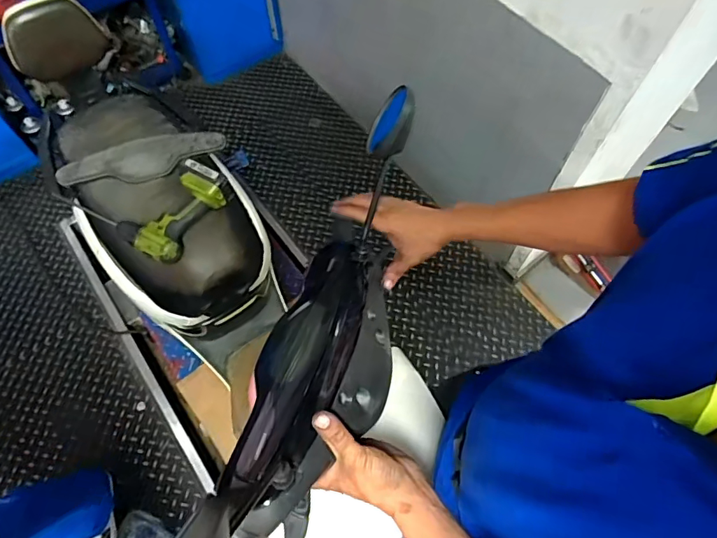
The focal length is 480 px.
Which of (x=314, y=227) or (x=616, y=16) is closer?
(x=616, y=16)

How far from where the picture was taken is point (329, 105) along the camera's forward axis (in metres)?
2.25

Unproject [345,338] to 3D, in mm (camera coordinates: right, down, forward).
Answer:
(-16, 85, 583)

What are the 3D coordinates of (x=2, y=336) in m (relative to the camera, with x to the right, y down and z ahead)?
(-1.270, 0.240, 1.702)

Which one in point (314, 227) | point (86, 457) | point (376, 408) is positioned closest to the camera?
point (376, 408)

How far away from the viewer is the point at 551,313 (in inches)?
68.43

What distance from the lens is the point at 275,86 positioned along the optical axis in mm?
2334

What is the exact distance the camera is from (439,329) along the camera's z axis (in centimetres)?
171.8

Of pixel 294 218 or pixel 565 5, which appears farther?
pixel 294 218

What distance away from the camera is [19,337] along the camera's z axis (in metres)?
1.70

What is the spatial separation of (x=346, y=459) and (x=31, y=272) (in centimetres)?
180.6

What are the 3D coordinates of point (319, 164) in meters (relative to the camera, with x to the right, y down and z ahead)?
(-0.173, -0.460, 2.105)

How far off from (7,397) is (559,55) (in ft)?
6.65

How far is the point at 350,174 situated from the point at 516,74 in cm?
85.8

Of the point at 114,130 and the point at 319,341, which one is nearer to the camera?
the point at 319,341

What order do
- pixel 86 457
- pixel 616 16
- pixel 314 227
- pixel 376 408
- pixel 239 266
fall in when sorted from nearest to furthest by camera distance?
pixel 376 408
pixel 239 266
pixel 616 16
pixel 86 457
pixel 314 227

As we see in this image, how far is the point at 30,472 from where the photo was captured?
1.50 meters

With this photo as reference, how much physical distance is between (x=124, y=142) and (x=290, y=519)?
877 millimetres

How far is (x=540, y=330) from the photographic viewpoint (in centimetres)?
171.6

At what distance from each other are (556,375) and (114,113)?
3.561ft

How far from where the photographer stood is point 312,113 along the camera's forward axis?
7.300 feet

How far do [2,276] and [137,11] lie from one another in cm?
127.6

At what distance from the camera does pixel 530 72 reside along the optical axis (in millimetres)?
1371
